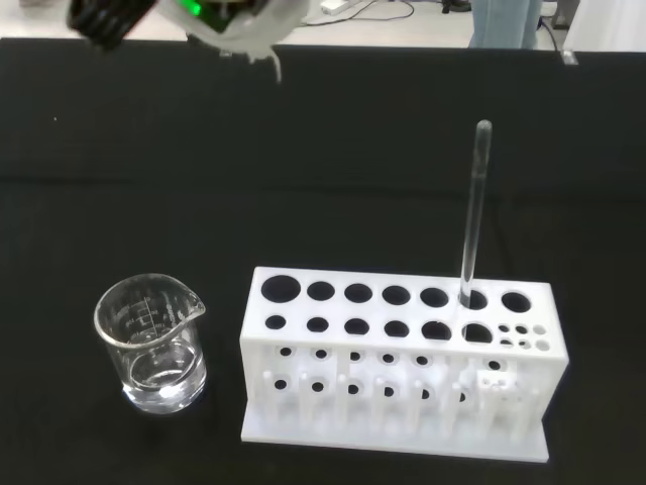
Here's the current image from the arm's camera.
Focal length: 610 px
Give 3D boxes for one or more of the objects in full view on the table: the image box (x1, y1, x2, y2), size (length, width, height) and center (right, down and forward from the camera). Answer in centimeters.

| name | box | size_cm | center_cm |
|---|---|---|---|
| glass beaker | [94, 274, 207, 414] | [6.8, 6.5, 9.5] | [-12.8, 8.3, 47.6] |

